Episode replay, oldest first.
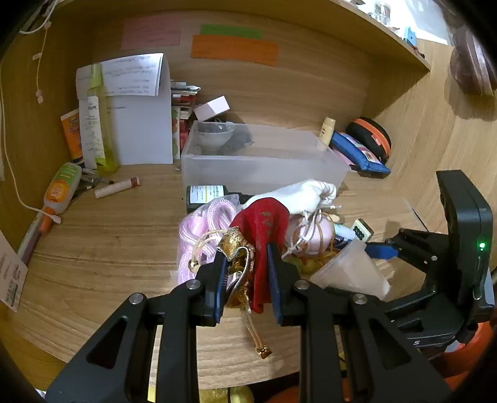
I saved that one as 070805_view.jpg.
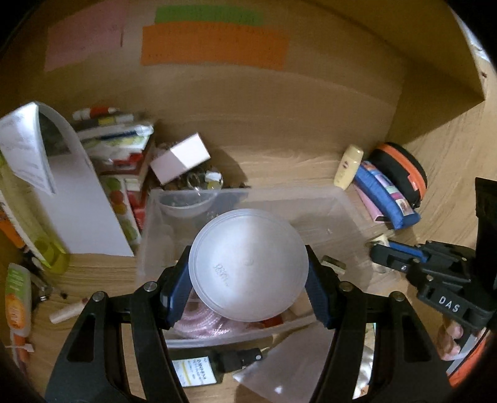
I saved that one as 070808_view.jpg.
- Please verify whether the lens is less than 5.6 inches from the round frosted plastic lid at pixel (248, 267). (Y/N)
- Y
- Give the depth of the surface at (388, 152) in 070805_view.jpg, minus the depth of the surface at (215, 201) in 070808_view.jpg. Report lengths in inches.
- 6.9 inches
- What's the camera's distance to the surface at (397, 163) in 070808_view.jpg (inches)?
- 11.8 inches
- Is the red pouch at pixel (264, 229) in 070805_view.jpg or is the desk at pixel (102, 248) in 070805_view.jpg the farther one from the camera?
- the desk
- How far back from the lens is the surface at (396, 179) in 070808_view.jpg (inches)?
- 12.0 inches
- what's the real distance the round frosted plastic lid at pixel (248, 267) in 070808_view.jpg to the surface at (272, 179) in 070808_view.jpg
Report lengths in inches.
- 11.7 inches
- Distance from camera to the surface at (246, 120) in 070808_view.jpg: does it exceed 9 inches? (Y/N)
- Y
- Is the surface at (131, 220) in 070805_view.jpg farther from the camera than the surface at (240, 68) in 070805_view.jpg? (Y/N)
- N
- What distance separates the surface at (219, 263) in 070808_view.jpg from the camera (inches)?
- 3.6 inches
